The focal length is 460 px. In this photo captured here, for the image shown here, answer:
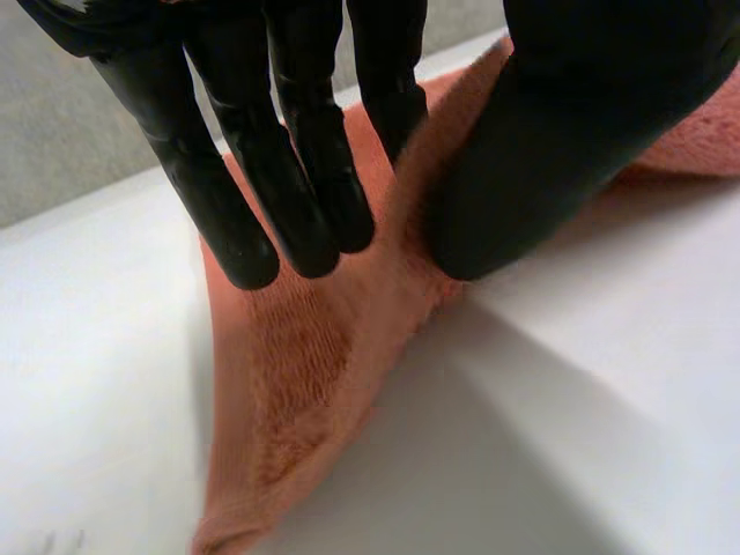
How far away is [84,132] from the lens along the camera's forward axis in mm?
560

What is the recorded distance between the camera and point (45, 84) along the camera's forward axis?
528 mm

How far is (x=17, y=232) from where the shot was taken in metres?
0.512

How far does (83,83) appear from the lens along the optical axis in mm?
540

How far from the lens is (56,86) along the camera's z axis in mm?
532

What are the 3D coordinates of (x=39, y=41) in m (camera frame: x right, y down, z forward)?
(-0.375, -0.273, 0.511)

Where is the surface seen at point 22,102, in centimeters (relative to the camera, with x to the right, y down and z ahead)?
(-40.7, -20.9, 52.6)

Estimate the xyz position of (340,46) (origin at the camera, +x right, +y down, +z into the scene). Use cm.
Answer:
(-4.3, -32.8, 63.1)

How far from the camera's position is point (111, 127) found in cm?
56.9

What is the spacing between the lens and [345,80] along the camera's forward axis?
651mm

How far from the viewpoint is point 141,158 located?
1.953 feet

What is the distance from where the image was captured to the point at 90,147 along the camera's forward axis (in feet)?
1.866
